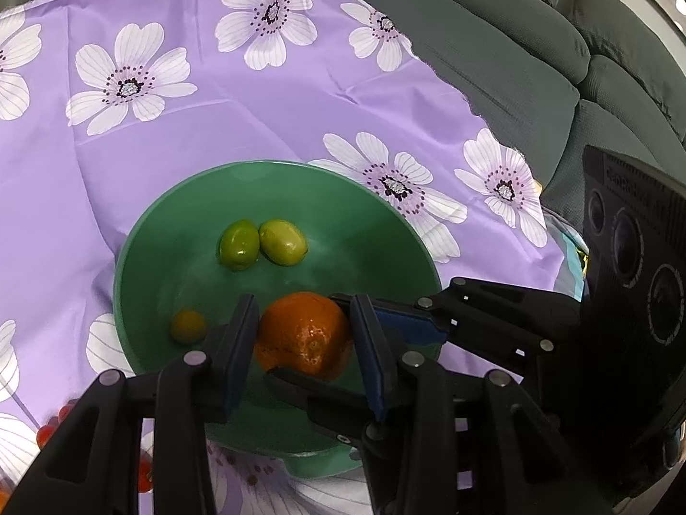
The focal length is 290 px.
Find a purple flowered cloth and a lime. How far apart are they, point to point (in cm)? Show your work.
Purple flowered cloth: pixel (74, 107), depth ≈ 32.9 cm
Lime: pixel (281, 241), depth ≈ 24.5 cm
Gap in the image plane ≈ 40.9 cm
Depth gap = 32.9 − 24.5 = 8.4 cm
Distance = √(gap in the image plane² + depth gap²) = √(40.9² + 8.4²) = 41.8 cm
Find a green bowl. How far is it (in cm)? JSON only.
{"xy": [364, 247], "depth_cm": 25.2}
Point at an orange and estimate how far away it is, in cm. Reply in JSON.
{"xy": [302, 334], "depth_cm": 10.6}
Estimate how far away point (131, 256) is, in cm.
15.5
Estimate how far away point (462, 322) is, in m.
0.114
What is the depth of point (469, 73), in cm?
51.1
